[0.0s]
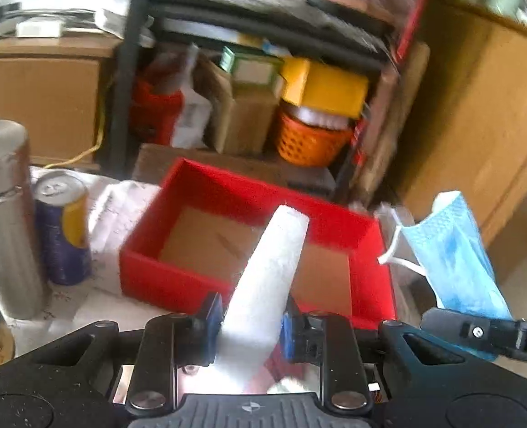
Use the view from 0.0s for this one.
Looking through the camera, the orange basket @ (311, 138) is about eighty-eight centimetres away.
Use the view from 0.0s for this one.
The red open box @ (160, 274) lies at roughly thirty centimetres from the camera.
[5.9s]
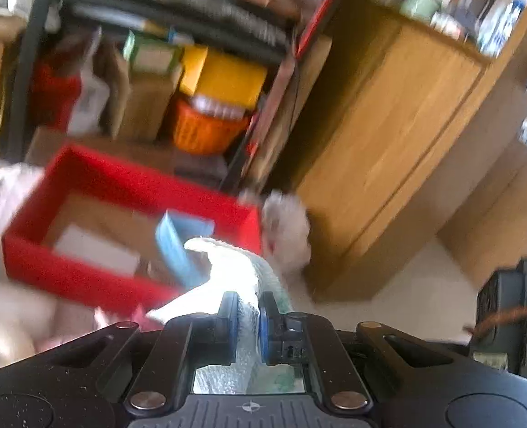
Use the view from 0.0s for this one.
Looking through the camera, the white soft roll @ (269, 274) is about fourteen centimetres away.
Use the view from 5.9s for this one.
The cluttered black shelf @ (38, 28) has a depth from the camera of forty-five centimetres.
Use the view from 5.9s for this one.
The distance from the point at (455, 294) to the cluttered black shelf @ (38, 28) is one hundred eighty-seven centimetres.
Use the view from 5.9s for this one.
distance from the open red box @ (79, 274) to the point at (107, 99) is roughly fifty-nine centimetres
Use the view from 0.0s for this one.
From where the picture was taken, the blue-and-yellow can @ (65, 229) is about twenty-six centimetres away.
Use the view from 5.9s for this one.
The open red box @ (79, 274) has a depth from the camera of twenty-eight centimetres.
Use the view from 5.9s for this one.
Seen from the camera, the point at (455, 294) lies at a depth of one hundred forty-eight centimetres.
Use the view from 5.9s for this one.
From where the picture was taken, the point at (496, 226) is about one hundred fifty-five centimetres away.
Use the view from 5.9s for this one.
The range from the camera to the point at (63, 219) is thirty-eight centimetres.
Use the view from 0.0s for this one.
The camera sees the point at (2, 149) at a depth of seventeen centimetres.
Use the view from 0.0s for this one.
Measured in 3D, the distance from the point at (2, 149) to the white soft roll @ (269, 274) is nineteen centimetres.
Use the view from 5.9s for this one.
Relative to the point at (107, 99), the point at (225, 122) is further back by seventeen centimetres.
